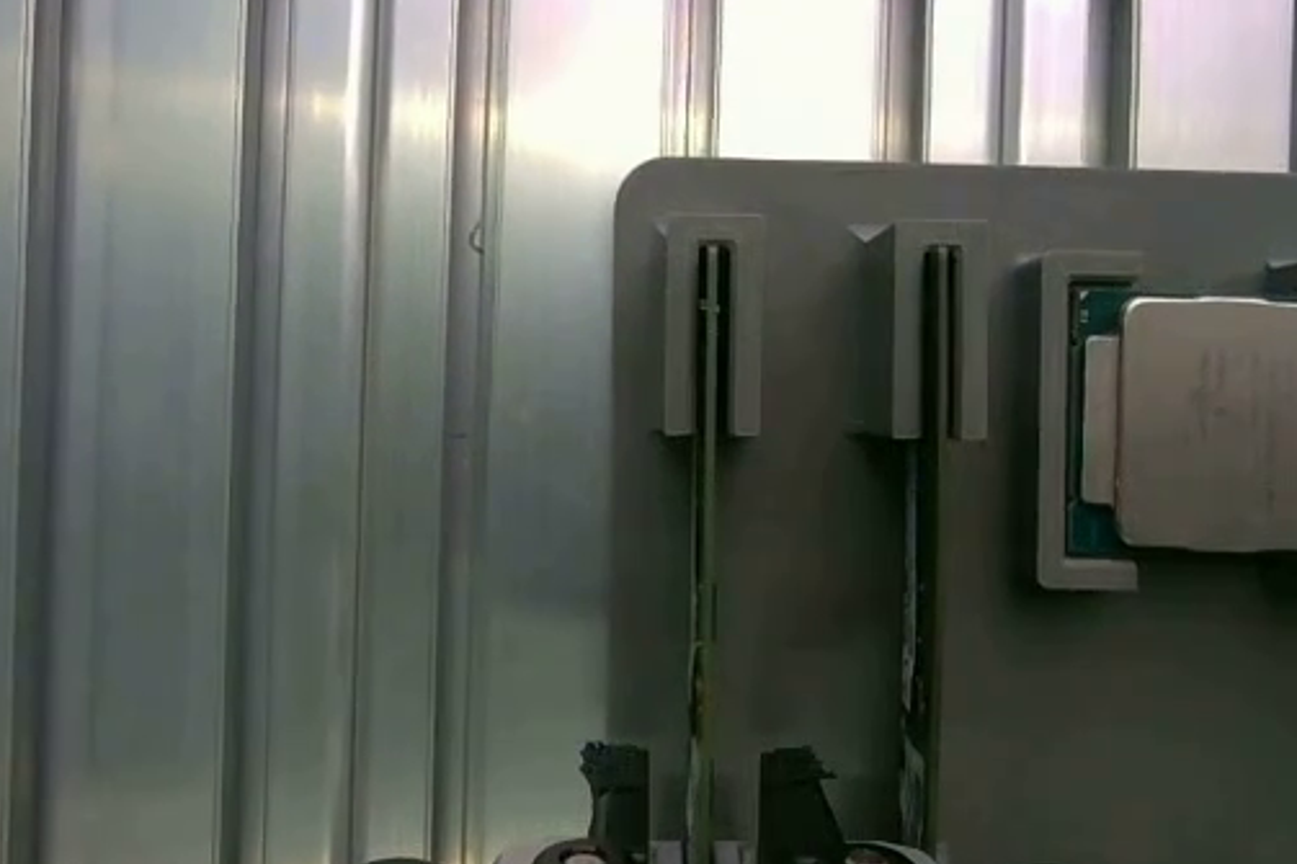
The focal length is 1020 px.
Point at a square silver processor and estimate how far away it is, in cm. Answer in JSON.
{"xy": [1228, 413], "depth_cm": 17.1}
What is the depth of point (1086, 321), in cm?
17.4
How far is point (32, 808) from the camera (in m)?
0.188
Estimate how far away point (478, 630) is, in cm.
18.8
